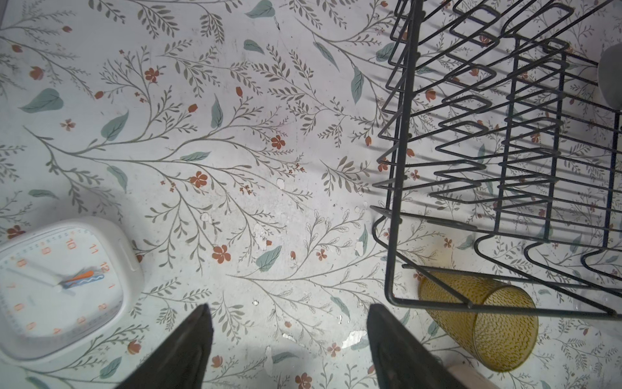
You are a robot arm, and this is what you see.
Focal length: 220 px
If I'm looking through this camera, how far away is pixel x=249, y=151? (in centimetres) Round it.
23 centimetres

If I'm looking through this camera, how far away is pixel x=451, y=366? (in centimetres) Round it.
27 centimetres

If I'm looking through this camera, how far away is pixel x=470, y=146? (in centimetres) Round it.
27 centimetres

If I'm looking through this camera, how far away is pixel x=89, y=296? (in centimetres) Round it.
18 centimetres

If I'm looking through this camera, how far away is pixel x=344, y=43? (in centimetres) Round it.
24 centimetres

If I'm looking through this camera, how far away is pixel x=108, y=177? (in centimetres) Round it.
21 centimetres

